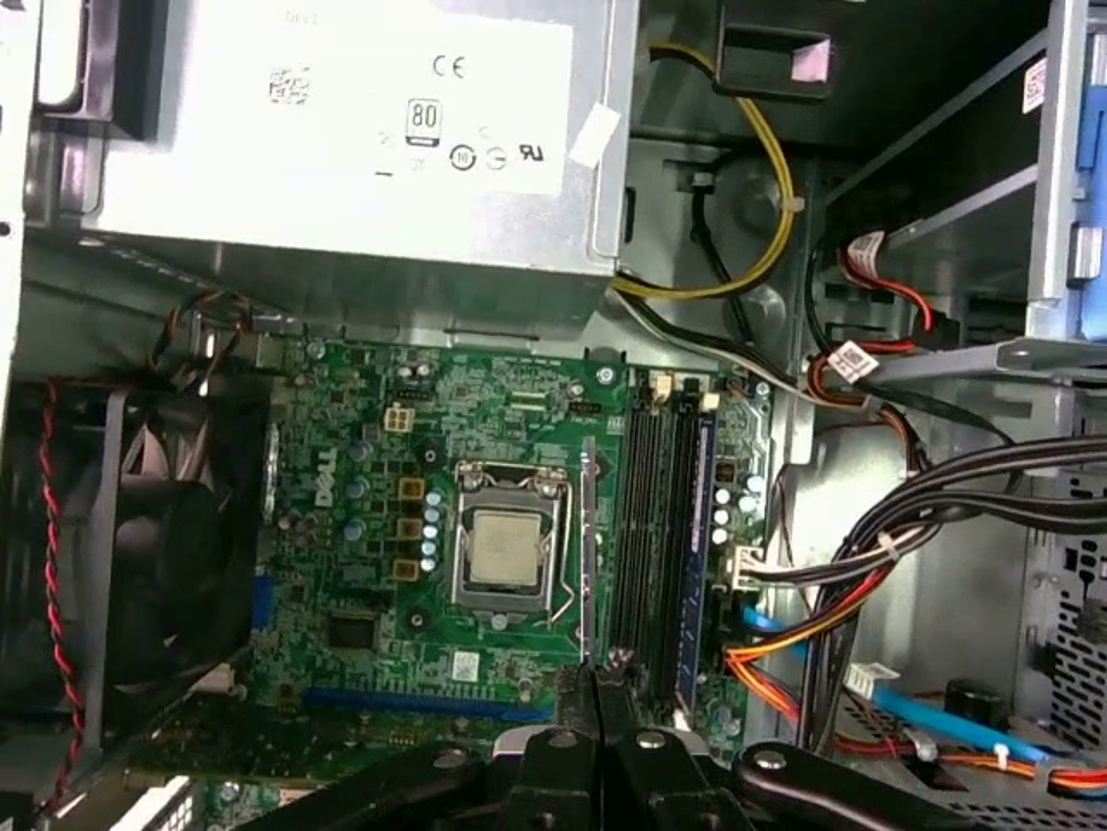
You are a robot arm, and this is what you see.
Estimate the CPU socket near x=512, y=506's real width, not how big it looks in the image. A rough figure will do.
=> 0.05 meters
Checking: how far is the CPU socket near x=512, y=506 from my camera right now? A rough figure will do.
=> 0.31 meters
